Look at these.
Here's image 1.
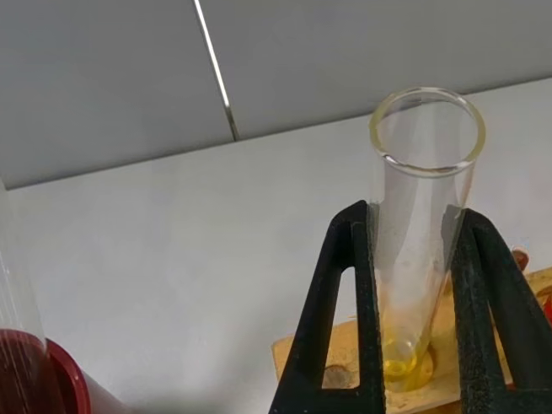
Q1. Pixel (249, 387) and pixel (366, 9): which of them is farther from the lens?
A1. pixel (366, 9)

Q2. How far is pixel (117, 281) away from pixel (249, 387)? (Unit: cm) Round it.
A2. 10 cm

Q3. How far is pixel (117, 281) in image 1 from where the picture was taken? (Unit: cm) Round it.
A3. 33 cm

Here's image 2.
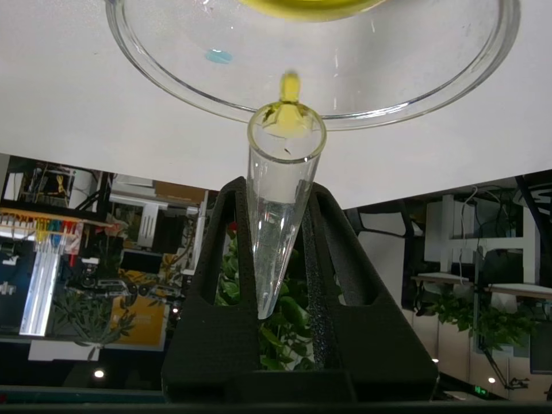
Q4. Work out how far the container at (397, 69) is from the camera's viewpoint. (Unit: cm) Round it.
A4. 12 cm

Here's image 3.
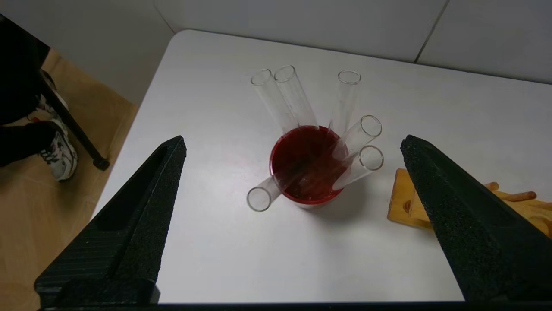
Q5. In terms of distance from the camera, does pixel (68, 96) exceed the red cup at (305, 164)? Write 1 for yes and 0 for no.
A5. 1

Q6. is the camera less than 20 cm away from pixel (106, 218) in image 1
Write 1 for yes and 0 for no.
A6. 0

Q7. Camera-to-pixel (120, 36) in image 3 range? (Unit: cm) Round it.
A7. 57 cm

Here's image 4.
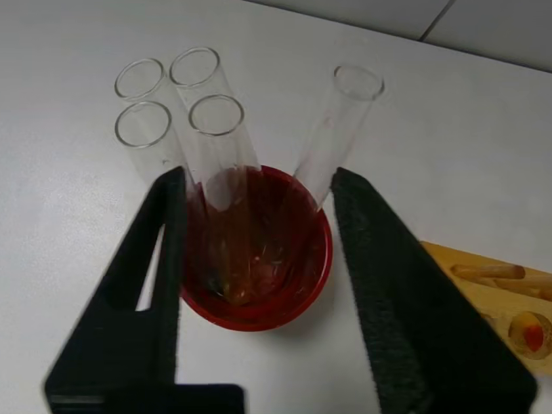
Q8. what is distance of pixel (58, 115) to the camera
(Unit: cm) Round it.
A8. 30 cm

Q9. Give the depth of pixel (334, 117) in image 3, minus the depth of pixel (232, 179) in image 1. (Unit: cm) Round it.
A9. -10 cm

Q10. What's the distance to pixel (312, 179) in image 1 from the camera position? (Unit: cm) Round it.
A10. 35 cm

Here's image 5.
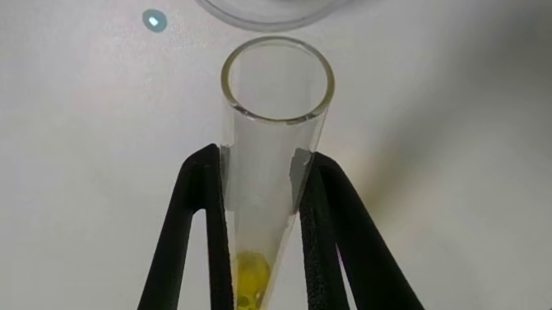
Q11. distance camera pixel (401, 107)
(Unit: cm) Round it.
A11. 26 cm

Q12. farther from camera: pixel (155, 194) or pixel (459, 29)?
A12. pixel (155, 194)

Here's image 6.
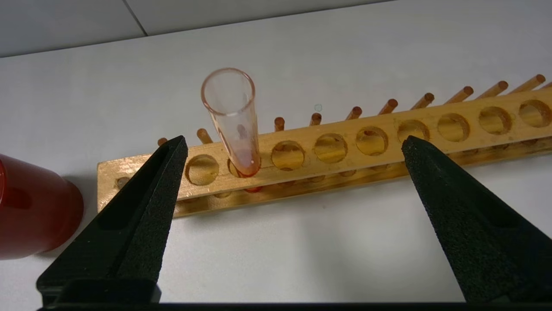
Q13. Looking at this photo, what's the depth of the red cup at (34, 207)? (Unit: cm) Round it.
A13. 21 cm

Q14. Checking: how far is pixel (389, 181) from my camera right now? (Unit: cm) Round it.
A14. 28 cm

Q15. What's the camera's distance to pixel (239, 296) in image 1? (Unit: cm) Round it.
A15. 31 cm

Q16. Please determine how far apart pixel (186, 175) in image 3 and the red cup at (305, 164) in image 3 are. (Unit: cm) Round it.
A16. 18 cm

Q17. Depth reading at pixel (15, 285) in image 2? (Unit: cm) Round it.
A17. 310 cm

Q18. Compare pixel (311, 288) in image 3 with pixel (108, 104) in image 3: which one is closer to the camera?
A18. pixel (311, 288) in image 3

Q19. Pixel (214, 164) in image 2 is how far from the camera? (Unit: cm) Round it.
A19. 36 cm

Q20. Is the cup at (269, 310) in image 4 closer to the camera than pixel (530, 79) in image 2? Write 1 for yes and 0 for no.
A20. 0

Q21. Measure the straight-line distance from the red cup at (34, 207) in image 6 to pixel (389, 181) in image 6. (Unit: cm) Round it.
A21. 31 cm

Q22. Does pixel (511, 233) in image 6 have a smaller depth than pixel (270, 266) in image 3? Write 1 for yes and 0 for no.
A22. 1

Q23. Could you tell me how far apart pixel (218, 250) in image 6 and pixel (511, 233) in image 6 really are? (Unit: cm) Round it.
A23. 23 cm

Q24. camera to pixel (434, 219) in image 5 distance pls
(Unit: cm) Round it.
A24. 28 cm

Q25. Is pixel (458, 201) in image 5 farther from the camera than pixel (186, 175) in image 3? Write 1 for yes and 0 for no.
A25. 0

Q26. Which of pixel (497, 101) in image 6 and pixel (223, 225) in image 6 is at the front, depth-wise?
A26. pixel (497, 101) in image 6

